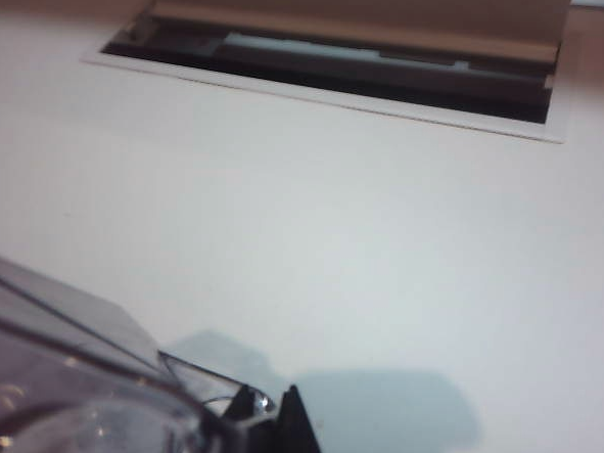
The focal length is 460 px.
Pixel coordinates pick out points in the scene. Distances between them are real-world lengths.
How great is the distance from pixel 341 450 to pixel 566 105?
249 mm

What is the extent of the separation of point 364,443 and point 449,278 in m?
0.091

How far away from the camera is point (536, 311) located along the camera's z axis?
0.221m

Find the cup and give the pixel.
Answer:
(73, 391)

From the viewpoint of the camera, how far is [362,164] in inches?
11.58

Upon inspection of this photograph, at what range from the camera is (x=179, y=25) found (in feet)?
1.430

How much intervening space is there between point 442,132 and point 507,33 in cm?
11.4

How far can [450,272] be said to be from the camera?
0.240 meters

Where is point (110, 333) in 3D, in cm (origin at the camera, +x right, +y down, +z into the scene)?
(-10.2, 5.7, 25.2)

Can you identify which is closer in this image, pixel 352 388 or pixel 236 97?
pixel 352 388

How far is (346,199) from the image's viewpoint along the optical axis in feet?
0.914

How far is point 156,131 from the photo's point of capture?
0.347 meters

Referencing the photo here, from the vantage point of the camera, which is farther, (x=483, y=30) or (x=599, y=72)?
(x=483, y=30)

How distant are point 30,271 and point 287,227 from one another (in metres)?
0.159

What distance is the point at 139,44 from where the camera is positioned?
426 mm

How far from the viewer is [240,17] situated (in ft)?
1.396

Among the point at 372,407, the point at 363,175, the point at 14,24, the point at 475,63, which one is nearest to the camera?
the point at 372,407

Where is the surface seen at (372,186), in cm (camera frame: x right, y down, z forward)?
(4.3, -2.4, 28.2)
